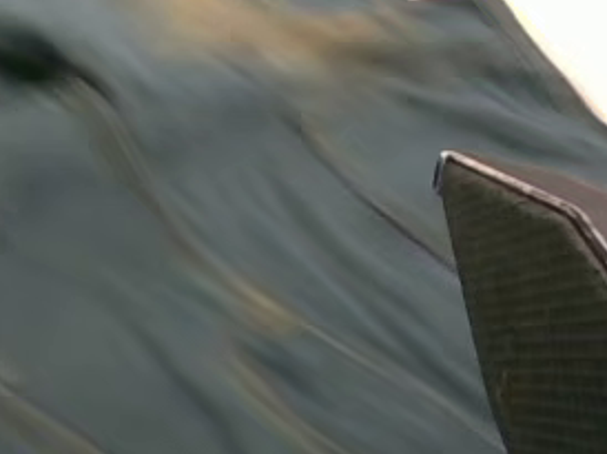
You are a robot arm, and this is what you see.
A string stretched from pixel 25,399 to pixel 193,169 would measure 13.1cm.
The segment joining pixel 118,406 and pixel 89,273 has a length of 5.2cm.
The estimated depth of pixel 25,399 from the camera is 22.8cm.
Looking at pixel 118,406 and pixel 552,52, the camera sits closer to pixel 118,406.
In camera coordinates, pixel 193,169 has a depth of 33.5cm.
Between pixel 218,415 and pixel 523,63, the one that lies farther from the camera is pixel 523,63.
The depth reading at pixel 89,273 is 27.2cm.
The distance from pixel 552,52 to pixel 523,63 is 6.5cm.
